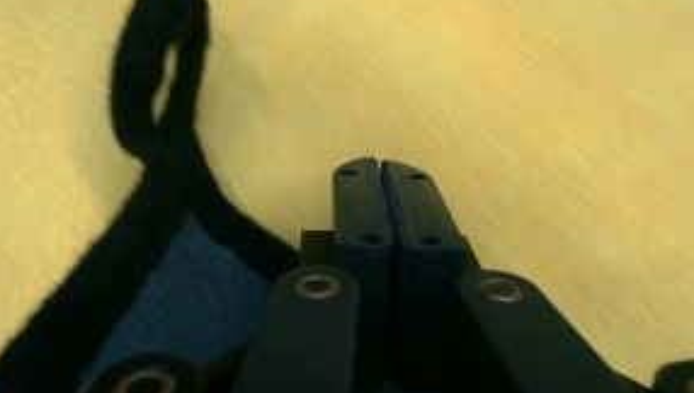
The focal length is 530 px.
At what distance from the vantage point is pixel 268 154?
10.6cm

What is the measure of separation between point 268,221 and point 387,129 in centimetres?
3.2

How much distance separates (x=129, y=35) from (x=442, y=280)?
0.288 ft

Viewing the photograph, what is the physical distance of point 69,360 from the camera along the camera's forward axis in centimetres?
8.8

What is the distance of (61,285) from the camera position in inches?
3.61

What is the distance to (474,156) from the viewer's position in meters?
0.122

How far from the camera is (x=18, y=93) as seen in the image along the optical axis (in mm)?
106

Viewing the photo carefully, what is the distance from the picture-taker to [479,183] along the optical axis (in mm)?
119

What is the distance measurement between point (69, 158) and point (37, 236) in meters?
0.016

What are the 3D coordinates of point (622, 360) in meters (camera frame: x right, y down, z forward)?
(0.054, 0.032, 0.105)

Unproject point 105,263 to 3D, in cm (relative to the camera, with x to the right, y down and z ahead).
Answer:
(-4.3, 1.2, 9.3)

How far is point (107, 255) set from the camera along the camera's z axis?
9.4cm

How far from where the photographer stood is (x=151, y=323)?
0.092 metres

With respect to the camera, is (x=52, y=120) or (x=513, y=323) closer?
(x=513, y=323)

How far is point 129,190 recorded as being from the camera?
0.100 metres

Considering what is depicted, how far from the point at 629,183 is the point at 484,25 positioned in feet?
0.174

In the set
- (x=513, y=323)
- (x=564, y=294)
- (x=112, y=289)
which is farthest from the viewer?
(x=564, y=294)

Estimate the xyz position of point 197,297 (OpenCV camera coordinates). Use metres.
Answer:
(-0.027, 0.018, 0.094)

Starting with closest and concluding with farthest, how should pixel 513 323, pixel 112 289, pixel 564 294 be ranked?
pixel 513 323 → pixel 112 289 → pixel 564 294

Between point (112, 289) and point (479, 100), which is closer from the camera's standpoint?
point (112, 289)

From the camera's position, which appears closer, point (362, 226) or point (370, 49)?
point (362, 226)

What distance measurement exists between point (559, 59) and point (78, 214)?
11.8 centimetres

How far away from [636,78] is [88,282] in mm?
139
